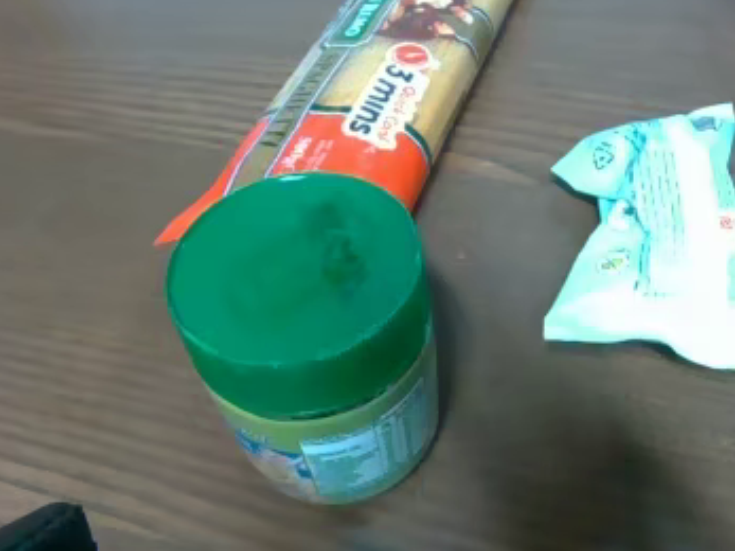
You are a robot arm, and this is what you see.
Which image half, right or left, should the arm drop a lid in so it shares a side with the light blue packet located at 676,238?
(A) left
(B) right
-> (B)
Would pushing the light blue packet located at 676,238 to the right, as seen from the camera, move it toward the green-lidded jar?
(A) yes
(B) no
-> (B)
